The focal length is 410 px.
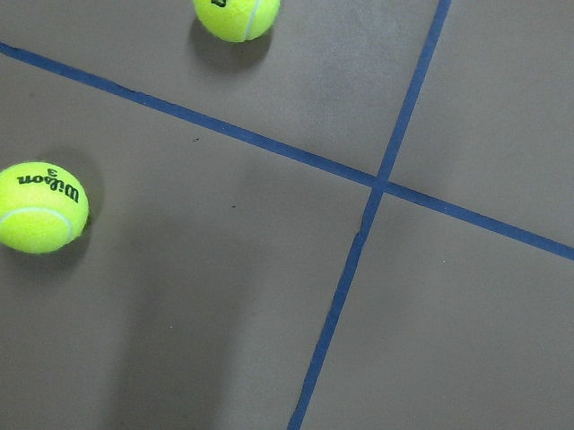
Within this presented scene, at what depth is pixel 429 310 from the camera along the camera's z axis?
348 mm

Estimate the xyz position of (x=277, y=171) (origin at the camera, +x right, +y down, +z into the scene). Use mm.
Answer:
(-9, -36, 351)

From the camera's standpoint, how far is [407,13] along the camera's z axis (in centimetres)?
35.9

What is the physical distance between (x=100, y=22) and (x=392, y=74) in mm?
254

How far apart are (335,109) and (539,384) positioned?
0.946 feet

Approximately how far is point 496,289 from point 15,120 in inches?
16.96

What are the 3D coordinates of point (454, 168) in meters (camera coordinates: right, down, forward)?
(0.142, -0.038, 0.354)

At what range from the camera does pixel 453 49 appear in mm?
358

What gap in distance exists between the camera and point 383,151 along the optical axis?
0.353 m

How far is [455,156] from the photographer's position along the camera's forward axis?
0.354 meters

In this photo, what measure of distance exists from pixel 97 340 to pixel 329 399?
0.198 metres

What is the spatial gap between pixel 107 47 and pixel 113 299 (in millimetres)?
215

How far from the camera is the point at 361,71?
356 mm

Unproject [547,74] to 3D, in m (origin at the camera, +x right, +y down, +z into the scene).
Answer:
(0.225, -0.121, 0.359)

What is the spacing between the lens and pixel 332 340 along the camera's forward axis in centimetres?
34.5

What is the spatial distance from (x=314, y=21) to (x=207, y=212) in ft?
0.620

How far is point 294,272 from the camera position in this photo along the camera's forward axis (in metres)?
0.347

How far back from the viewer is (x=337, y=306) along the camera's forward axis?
0.347 metres
